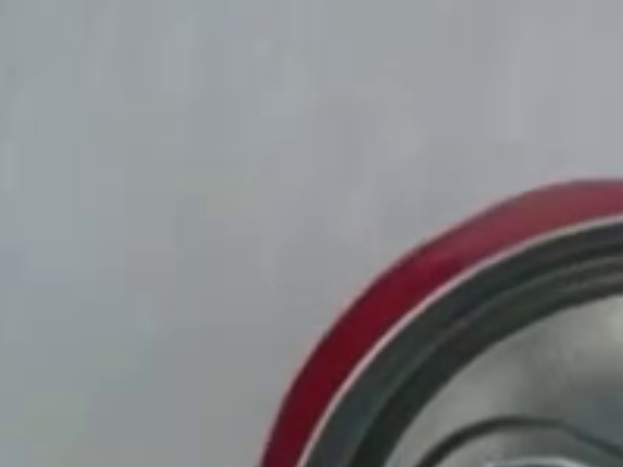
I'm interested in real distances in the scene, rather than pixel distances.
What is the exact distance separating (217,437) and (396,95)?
0.092 metres

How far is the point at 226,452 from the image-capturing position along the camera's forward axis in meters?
0.247

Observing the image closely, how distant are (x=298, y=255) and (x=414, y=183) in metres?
0.033

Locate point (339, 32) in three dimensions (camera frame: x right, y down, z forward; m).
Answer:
(0.008, -0.047, 0.254)

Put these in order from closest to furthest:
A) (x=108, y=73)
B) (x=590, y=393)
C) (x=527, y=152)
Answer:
1. (x=590, y=393)
2. (x=527, y=152)
3. (x=108, y=73)

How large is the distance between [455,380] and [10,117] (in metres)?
0.216

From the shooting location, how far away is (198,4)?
263 millimetres

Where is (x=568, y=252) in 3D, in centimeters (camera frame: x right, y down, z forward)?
(1.9, 0.1, 7.2)

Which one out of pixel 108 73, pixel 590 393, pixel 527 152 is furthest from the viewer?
pixel 108 73

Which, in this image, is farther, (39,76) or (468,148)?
(39,76)

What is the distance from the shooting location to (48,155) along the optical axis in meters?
0.267

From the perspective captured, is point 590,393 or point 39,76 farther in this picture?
point 39,76

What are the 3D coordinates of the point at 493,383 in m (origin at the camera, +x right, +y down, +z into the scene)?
(0.013, 0.011, 0.073)

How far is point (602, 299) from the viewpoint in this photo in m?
0.072

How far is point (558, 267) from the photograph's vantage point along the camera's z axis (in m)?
0.072

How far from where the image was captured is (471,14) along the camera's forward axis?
0.247 m

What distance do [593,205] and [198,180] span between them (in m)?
0.189

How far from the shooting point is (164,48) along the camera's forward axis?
0.864 ft

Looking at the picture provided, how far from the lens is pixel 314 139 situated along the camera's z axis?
252mm

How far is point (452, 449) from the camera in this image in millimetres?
72

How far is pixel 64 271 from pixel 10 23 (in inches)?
2.44

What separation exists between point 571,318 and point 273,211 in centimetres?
18.2
